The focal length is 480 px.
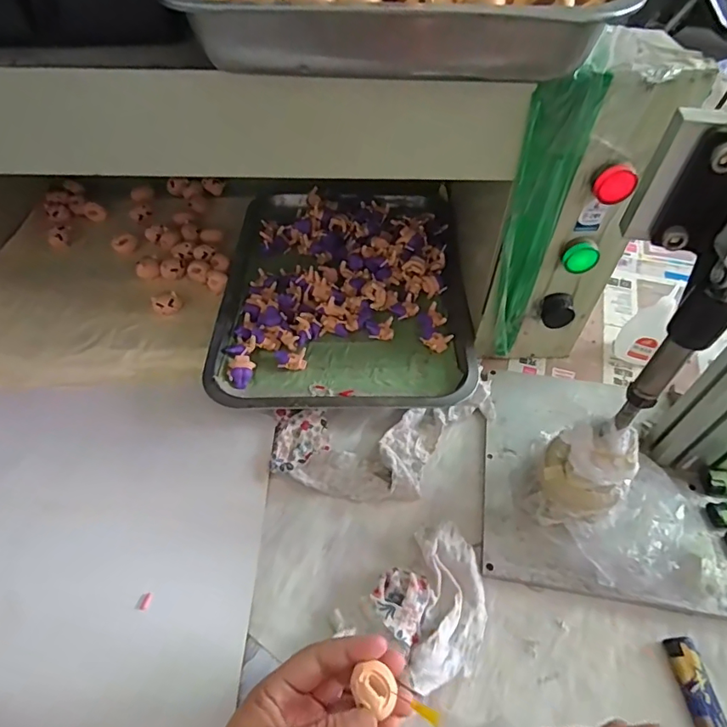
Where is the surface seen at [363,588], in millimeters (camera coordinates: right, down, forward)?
(0, 176, 378)

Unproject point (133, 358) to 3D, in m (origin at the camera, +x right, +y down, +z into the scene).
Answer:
(-0.237, -0.005, 0.499)

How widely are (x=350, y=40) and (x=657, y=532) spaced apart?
413mm

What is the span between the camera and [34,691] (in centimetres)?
34.8

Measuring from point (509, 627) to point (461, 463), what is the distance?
13.5cm

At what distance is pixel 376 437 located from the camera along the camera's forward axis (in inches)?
18.18

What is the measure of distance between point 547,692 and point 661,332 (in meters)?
0.34

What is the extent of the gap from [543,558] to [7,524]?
0.44 meters

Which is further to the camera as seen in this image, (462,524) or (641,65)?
(462,524)

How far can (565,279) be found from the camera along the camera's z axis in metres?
0.43

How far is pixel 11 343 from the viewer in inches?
20.51

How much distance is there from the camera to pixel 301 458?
1.439ft

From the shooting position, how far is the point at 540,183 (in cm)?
34.9

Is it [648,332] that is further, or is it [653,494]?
[648,332]

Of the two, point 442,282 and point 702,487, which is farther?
point 442,282

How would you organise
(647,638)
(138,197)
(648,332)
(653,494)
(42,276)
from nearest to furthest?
(647,638)
(653,494)
(648,332)
(42,276)
(138,197)

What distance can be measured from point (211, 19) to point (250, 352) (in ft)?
0.95

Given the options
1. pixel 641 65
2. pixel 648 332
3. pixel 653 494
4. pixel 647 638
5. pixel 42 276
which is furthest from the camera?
pixel 42 276

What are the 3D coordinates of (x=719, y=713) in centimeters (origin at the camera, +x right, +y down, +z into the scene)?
(23.6, 23.2, 32.1)

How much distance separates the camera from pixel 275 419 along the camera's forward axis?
459 millimetres

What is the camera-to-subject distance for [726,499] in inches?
15.83

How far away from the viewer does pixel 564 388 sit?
49.3cm

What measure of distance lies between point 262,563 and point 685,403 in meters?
0.36
